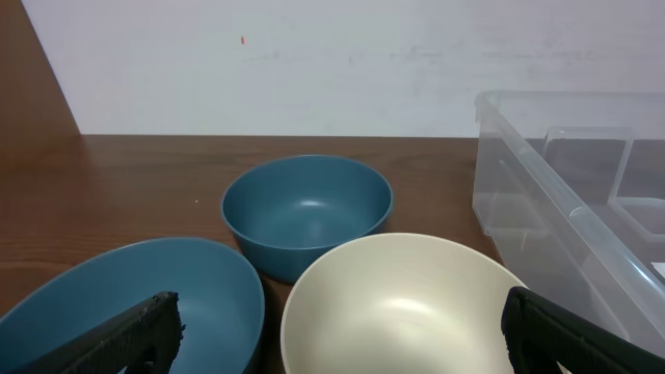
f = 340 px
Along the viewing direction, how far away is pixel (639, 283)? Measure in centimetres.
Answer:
It's 14.2 centimetres away.
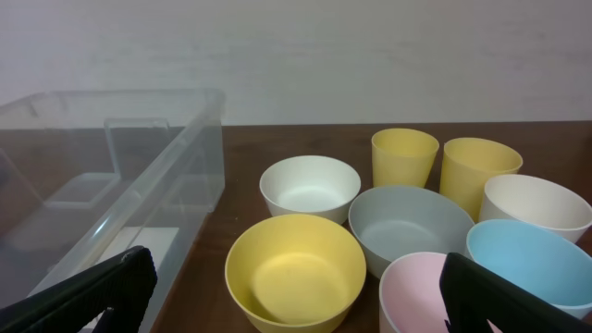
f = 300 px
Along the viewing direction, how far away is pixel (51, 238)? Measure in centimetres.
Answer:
It's 35.3 centimetres away.
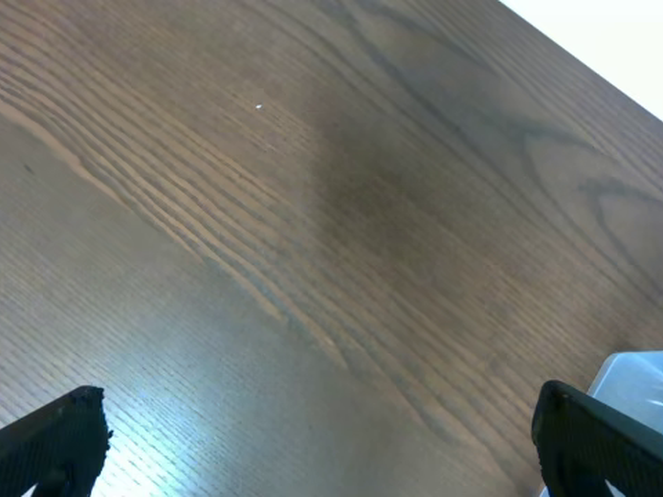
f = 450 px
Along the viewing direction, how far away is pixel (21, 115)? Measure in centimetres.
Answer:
It's 33.4 centimetres away.
